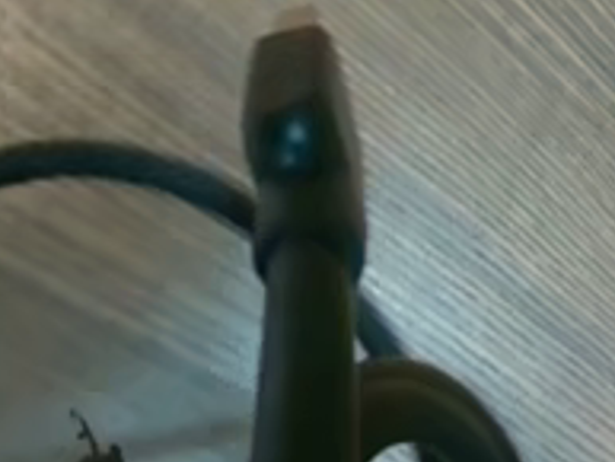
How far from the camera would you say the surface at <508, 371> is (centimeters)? Looks like 27.9 cm.
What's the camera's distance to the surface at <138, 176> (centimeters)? 20.5 cm or so.
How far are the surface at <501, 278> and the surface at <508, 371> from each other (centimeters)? About 2.7 cm apart.
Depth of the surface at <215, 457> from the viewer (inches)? Somewhere near 9.3 in.
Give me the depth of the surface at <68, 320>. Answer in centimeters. I'd estimate 20.6 cm.
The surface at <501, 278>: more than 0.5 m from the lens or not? No
